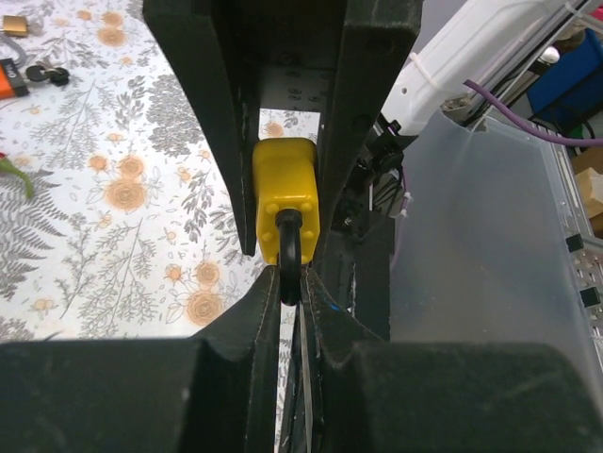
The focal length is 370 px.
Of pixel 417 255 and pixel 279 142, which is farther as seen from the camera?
pixel 417 255

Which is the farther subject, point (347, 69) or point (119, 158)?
point (119, 158)

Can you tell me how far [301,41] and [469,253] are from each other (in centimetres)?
55.6

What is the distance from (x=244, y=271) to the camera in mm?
458

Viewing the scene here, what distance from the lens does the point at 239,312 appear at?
0.309ft

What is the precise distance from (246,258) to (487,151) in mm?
561

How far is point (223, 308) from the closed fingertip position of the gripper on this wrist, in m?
0.300

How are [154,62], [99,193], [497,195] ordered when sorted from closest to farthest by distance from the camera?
[99,193] < [154,62] < [497,195]

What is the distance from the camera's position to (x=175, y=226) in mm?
454

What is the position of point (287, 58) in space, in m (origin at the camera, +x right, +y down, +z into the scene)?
(-0.002, -0.067, 0.143)

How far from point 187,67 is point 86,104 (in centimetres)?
45.8

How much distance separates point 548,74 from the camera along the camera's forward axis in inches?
86.84

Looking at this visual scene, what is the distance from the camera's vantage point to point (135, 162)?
47.5 centimetres

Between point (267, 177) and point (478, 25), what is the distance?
0.333 metres

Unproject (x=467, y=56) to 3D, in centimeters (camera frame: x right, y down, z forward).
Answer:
(17.6, -17.5, 37.0)

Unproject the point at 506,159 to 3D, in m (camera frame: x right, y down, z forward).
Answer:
(0.434, -0.145, 0.749)

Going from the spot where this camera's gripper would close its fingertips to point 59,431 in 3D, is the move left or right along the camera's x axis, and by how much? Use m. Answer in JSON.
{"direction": "left", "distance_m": 0.017}

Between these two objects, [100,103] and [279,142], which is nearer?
[279,142]

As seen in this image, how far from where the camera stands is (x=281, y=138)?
15.7cm

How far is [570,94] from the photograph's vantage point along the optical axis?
7.053 ft

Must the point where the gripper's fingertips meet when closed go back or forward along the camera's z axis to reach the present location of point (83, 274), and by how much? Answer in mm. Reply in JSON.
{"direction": "forward", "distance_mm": 247}

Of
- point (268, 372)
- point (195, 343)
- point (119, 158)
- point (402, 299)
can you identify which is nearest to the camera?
point (195, 343)

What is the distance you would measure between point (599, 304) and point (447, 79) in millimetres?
512

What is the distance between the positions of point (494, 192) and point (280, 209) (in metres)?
0.669

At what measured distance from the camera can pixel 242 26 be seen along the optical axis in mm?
126

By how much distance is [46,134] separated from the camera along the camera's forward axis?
454mm

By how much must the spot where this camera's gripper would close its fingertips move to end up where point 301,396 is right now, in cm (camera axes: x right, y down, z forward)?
(0.9, 16.9, 26.4)
